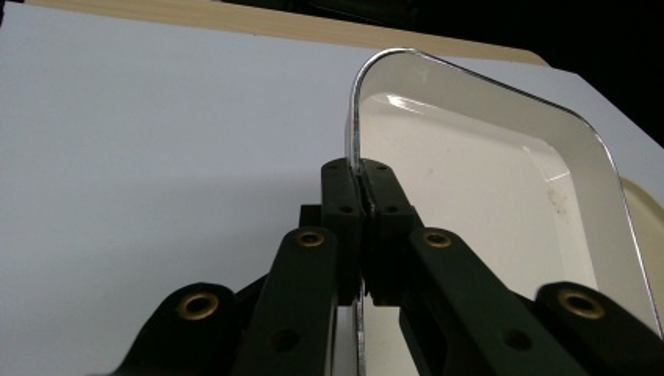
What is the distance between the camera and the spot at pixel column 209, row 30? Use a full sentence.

Seen from the camera, the spot at pixel column 209, row 30 lies at a depth of 32.7 cm.

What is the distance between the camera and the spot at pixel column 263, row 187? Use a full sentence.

Seen from the camera, the spot at pixel column 263, row 187 lies at a depth of 23.6 cm.

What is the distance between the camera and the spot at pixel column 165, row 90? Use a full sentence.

Seen from the camera, the spot at pixel column 165, row 90 lies at a depth of 26.2 cm.

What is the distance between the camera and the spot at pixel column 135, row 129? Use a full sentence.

Seen from the camera, the spot at pixel column 135, row 129 lies at a depth of 23.1 cm.

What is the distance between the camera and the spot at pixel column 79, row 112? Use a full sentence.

Seen from the camera, the spot at pixel column 79, row 112 lies at a depth of 22.5 cm.

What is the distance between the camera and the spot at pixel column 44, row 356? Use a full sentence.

Seen from the camera, the spot at pixel column 44, row 356 lies at a depth of 14.6 cm.

